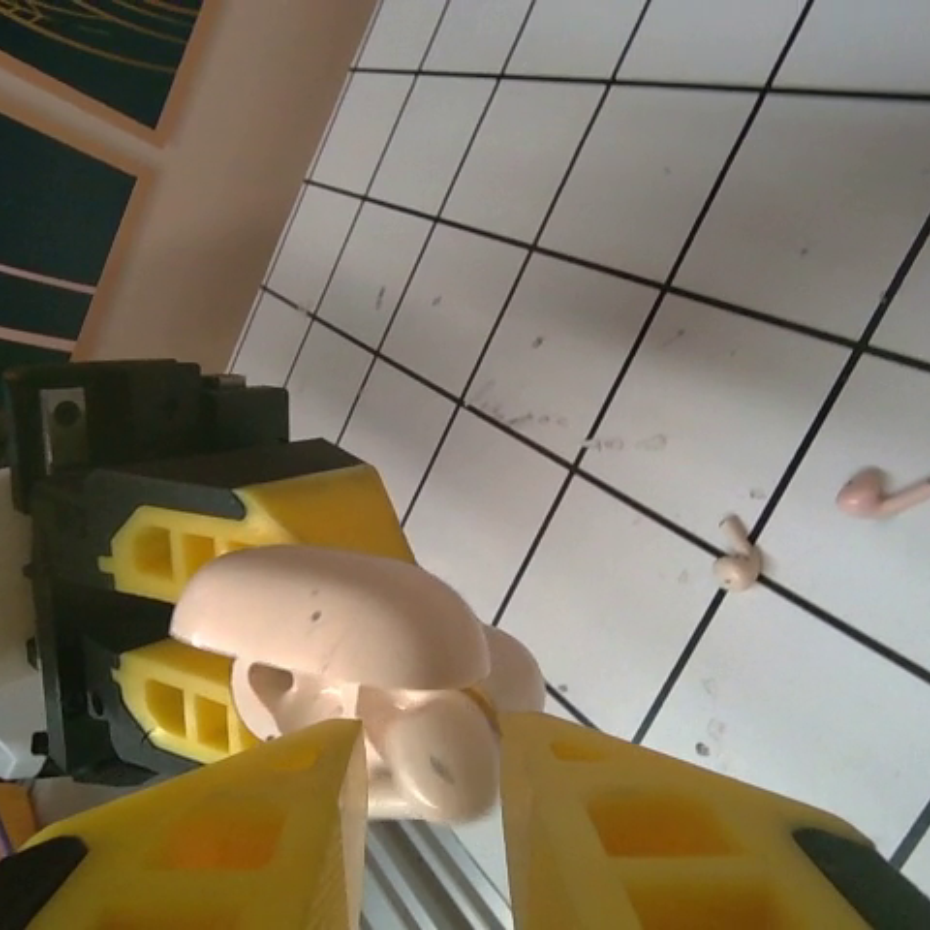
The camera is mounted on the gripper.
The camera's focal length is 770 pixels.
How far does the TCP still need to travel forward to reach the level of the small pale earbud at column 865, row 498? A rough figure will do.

The small pale earbud at column 865, row 498 is 18 cm ahead.

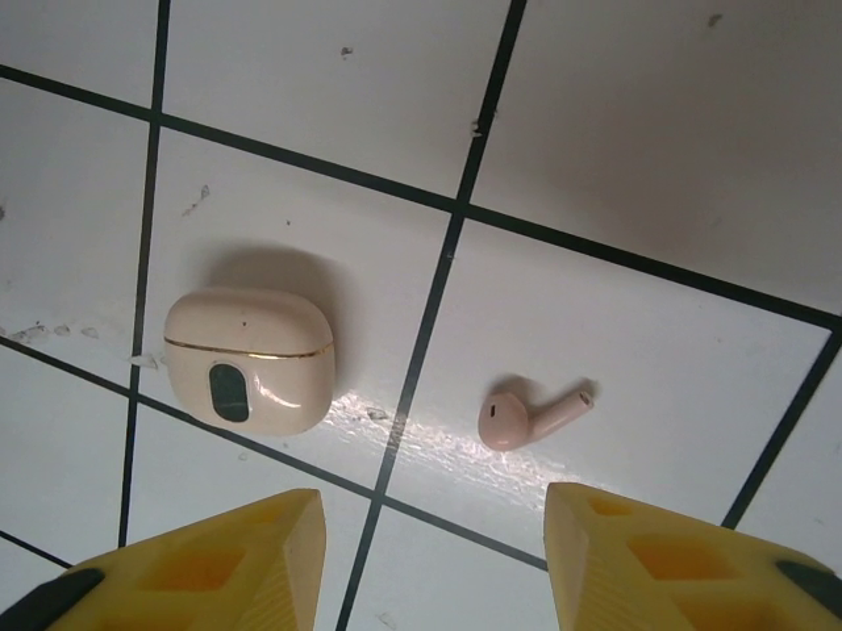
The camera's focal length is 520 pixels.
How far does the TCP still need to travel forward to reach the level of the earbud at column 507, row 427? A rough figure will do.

The earbud at column 507, row 427 is 5 cm ahead.

